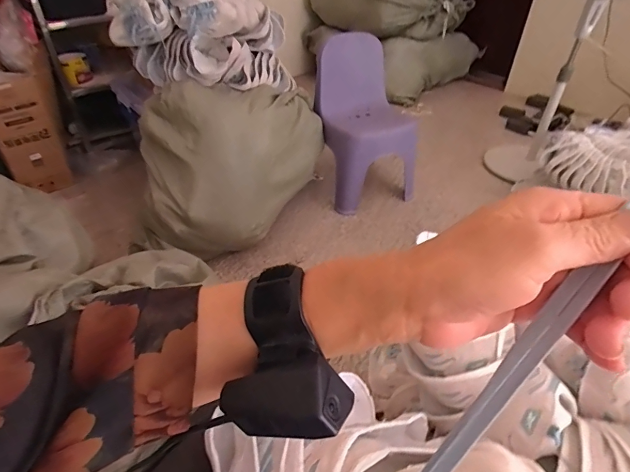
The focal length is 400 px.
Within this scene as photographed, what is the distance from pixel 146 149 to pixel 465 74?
2.022 meters

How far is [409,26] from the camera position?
82.17 inches

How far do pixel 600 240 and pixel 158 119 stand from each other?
122.6 cm

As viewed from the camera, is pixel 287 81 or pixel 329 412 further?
pixel 287 81

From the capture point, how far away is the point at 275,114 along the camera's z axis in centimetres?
124.9

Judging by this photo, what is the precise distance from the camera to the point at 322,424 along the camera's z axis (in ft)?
0.608

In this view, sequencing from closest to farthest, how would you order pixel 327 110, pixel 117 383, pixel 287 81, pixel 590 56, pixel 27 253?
1. pixel 117 383
2. pixel 27 253
3. pixel 287 81
4. pixel 327 110
5. pixel 590 56

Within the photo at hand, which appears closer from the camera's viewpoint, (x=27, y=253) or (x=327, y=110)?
(x=27, y=253)

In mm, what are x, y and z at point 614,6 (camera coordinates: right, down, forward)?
(1341, -1034, 1903)

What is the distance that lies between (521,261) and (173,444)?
1.595ft

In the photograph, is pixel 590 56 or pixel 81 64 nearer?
pixel 81 64

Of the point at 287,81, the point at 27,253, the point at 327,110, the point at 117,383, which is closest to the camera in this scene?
the point at 117,383

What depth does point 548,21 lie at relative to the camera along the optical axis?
2.135 m

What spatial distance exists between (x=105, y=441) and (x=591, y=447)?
0.552 m

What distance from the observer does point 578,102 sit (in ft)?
7.308

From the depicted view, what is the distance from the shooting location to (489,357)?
1.933 ft

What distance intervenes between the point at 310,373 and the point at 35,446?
0.513ft

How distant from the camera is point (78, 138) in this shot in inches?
67.61

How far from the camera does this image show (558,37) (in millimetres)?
2128

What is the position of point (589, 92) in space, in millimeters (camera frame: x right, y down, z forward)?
(1403, -741, 2167)

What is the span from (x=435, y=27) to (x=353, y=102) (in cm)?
98.2

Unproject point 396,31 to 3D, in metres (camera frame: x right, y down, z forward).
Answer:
(0.408, -1.045, 2.081)

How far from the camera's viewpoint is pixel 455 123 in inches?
84.98
